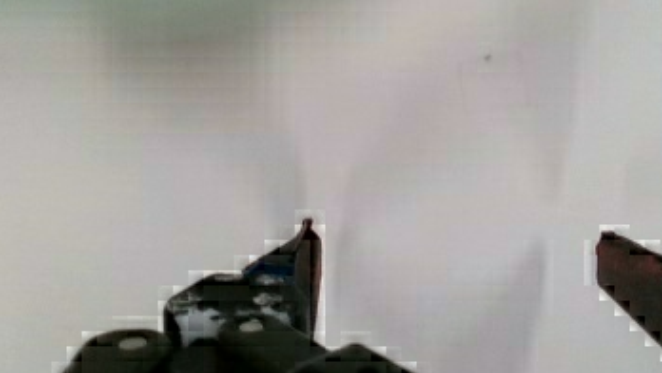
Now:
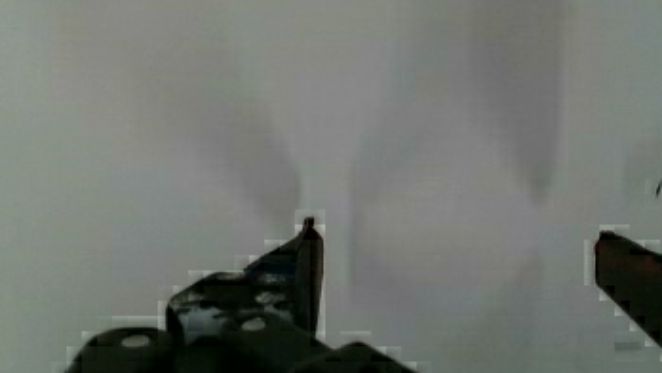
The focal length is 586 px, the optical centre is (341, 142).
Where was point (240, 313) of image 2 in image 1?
on the gripper
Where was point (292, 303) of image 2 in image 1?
on the gripper
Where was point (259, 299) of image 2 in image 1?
on the gripper
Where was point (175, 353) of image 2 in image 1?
on the gripper
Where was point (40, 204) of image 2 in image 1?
out of view
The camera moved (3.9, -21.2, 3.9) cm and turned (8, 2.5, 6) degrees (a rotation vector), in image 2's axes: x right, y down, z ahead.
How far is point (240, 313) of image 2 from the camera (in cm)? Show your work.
In image 1: it moves with the camera, so can't triangulate
Estimated depth ≈ 10.9 cm
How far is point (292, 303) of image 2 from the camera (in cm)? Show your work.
In image 1: it moves with the camera, so can't triangulate
Estimated depth ≈ 11.4 cm
